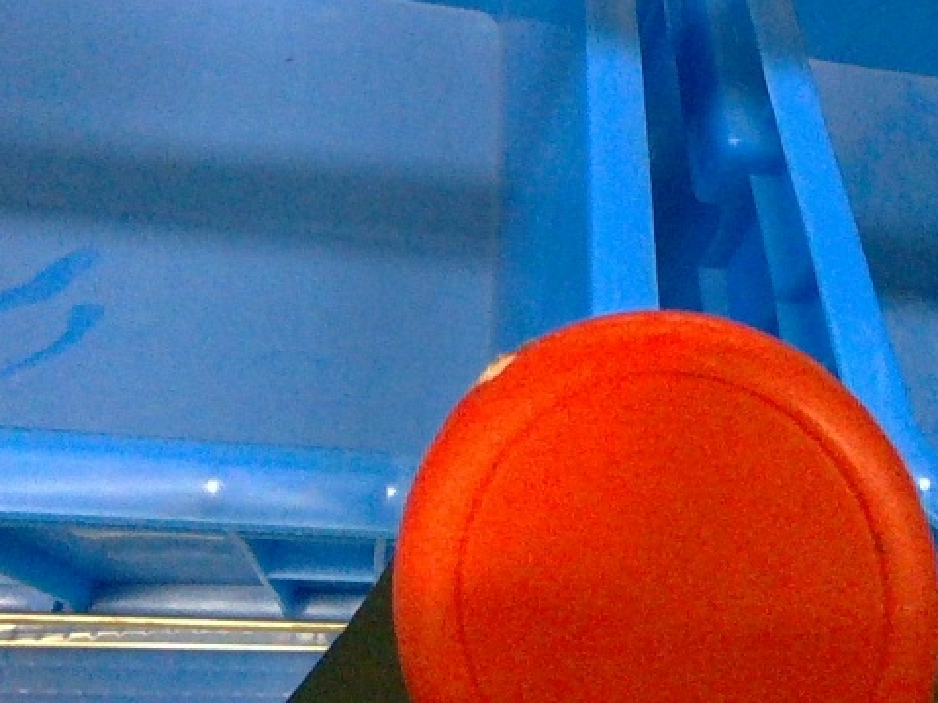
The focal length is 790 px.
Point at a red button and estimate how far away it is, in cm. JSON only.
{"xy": [660, 512], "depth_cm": 6.2}
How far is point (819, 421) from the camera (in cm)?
6.3
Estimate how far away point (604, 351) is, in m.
0.06
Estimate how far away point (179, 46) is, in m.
0.38
